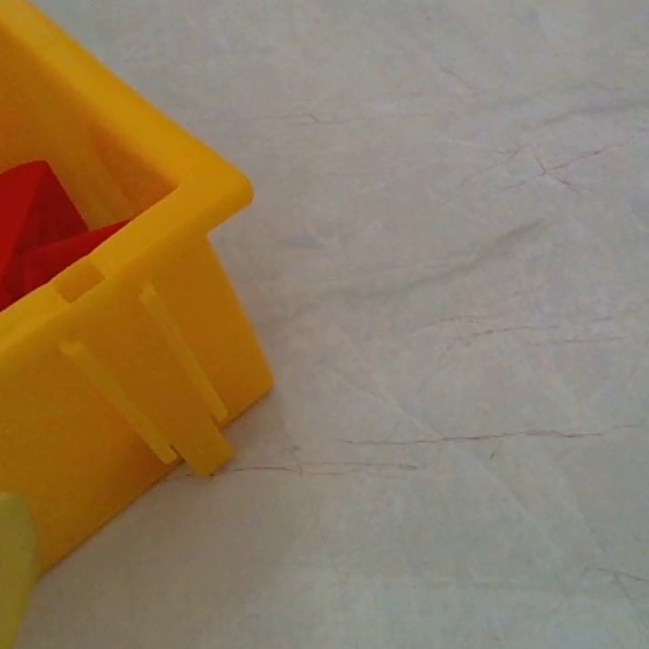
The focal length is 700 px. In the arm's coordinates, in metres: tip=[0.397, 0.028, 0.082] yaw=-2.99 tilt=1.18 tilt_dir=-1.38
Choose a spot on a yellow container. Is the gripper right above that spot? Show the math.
Yellow container: at (67, 402)
Going straight down, the gripper lands at: (410, 647)
Offset right in the image ≈ -0.060 m
Offset up in the image ≈ 0.031 m
Image right, in the arm's axes = (cos(yaw), sin(yaw)) = (cos(-2.99), sin(-2.99)) = (-0.989, -0.151)
Image up, in the arm's axes = (-sin(yaw), cos(yaw)) = (0.151, -0.989)
Move = offset right · image right + offset up · image up = -0.060 · (-0.989, -0.151) + 0.031 · (0.151, -0.989) = (0.064, -0.022) m
New position = tip + move = (0.397, 0.028) + (0.064, -0.022) = (0.461, 0.006) m
Distance to move = √(0.064² + (-0.022)²) = 0.068 m
Lined up (within 0.02 m)? 0.068 ≥ 0.02, so no
